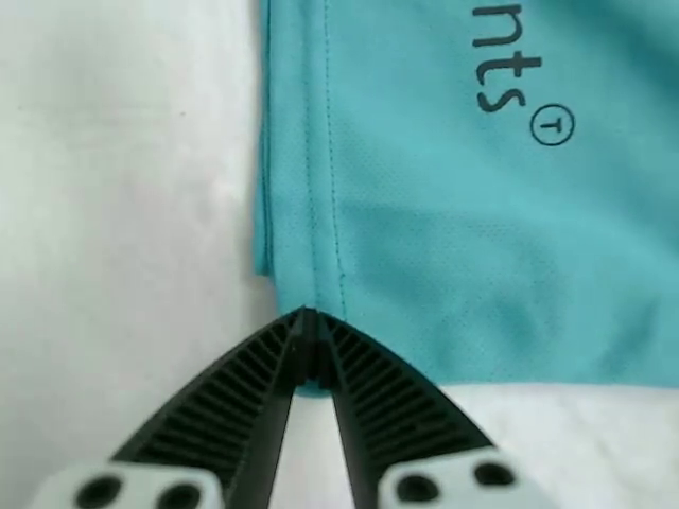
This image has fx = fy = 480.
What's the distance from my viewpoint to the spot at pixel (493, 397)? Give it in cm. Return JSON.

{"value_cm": 13}

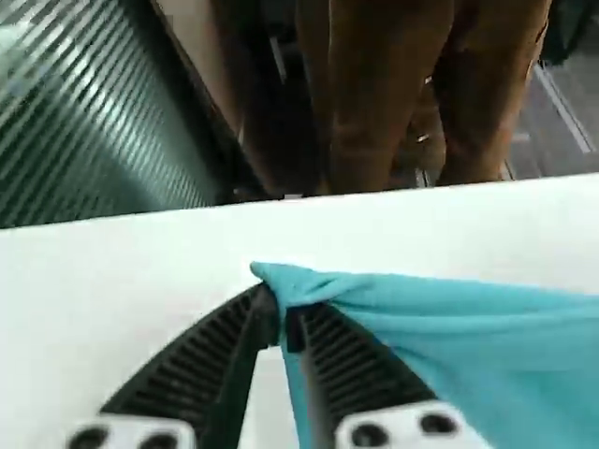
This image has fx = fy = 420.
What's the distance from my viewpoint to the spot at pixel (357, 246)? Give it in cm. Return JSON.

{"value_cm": 28}

